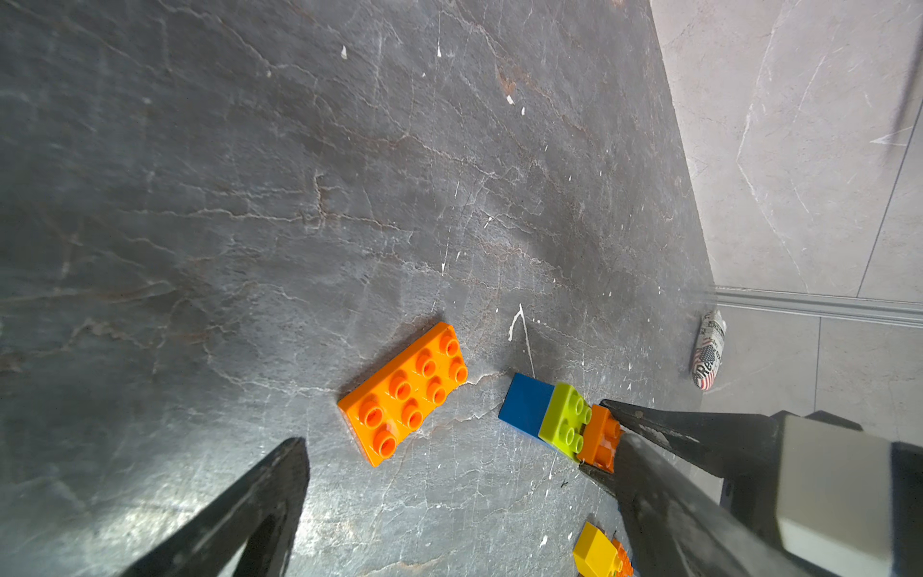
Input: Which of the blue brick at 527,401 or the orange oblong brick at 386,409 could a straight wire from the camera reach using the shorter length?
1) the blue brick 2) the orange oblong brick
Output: 2) the orange oblong brick
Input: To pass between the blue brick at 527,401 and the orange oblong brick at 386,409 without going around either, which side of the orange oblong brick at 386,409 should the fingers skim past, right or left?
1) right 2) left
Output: 1) right
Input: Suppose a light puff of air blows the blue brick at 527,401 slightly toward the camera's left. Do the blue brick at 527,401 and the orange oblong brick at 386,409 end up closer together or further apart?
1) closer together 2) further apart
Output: 1) closer together
